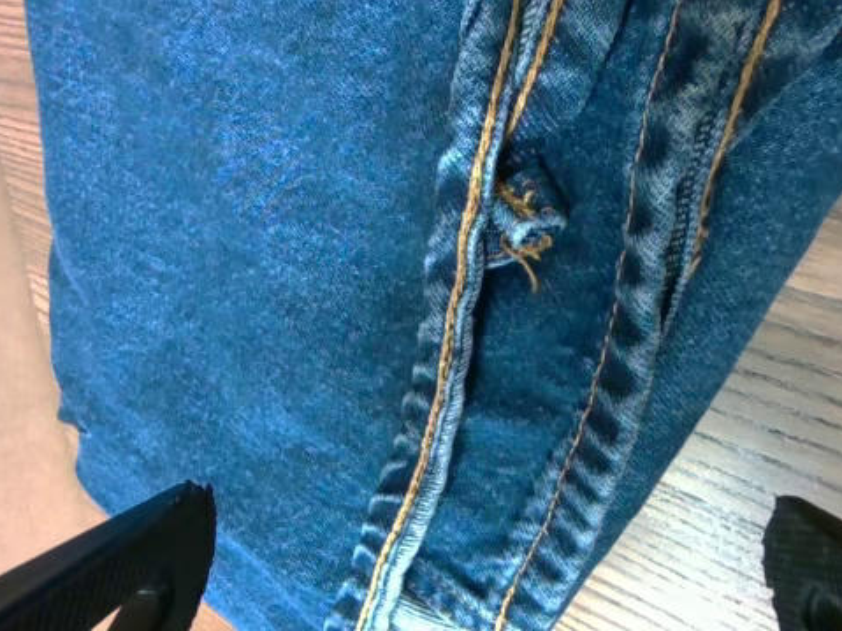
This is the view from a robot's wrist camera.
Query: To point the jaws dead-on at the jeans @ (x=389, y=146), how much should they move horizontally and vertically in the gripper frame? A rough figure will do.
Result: 2 centimetres to the left, then 5 centimetres up
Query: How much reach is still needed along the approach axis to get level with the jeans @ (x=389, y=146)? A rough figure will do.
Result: 7 centimetres
